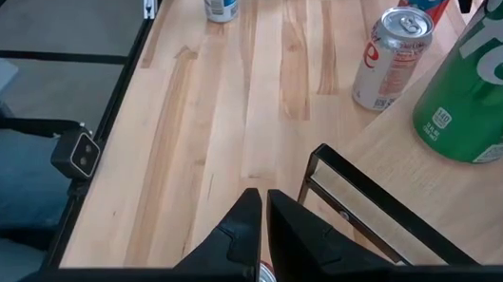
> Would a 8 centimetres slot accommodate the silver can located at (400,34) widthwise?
Yes.
